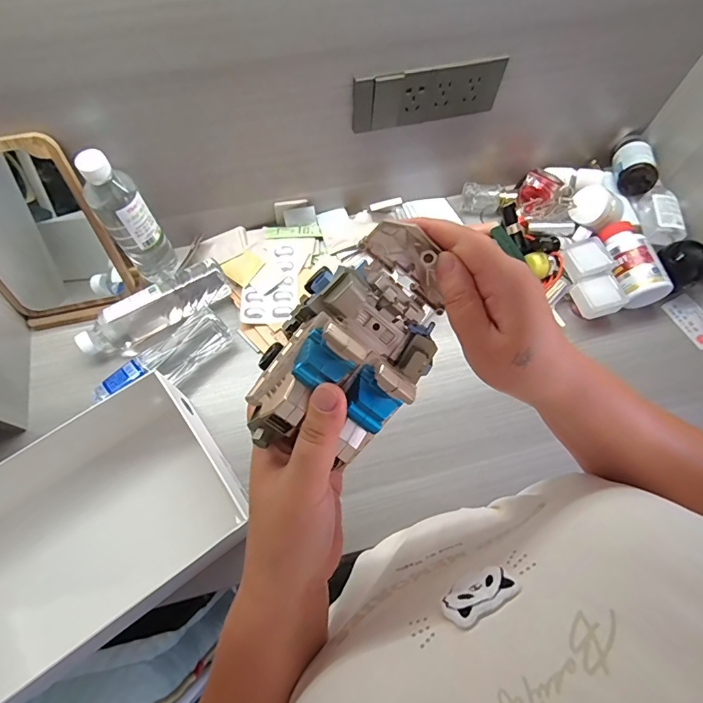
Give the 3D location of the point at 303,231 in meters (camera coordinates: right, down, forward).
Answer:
(-0.076, -0.190, 0.687)

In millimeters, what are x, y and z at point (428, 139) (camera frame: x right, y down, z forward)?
(119, -327, 667)

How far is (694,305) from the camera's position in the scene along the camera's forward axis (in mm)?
676

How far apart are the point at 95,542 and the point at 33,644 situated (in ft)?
0.35

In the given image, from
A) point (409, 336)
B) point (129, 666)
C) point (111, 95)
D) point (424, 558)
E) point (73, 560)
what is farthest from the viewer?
point (129, 666)

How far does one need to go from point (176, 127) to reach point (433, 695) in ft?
1.95

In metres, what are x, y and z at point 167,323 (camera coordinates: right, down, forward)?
(-0.268, -0.040, 0.630)

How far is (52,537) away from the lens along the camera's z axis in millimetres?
525

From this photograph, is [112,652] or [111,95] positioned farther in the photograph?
[112,652]

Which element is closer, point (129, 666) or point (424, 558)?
point (424, 558)

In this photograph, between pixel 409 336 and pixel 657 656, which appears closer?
pixel 657 656

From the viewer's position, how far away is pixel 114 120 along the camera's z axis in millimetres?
497

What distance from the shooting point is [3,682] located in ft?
1.40

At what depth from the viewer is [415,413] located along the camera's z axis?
23.65 inches

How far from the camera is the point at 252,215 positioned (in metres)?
0.68

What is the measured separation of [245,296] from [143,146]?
0.739 ft

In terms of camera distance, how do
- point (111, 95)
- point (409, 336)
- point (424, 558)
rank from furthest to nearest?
point (111, 95) → point (424, 558) → point (409, 336)

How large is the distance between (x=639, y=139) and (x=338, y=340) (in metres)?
0.77

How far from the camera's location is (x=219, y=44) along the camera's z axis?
454mm

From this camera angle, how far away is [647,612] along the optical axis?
7.79 inches

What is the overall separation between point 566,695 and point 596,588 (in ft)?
0.17

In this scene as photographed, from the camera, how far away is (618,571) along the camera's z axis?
0.22 metres

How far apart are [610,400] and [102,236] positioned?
595 mm
